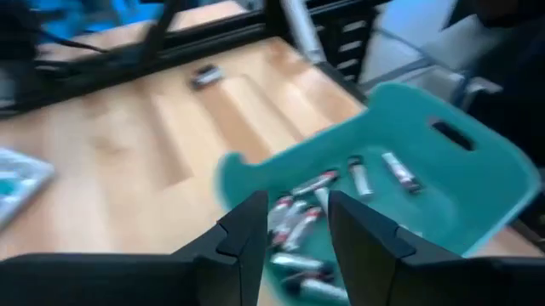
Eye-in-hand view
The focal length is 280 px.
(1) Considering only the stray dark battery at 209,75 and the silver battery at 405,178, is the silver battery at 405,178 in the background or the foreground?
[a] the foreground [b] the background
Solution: [a] the foreground
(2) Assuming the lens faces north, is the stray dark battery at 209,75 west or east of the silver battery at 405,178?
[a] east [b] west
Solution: [b] west
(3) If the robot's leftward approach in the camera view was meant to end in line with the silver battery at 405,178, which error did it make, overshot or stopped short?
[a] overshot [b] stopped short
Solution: [a] overshot
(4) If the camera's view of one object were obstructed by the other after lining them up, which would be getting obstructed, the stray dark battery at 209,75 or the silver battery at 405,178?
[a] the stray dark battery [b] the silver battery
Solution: [a] the stray dark battery
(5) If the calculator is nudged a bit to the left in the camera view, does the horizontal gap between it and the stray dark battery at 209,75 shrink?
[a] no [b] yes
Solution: [a] no
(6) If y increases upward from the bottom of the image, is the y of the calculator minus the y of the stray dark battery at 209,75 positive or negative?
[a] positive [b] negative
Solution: [b] negative
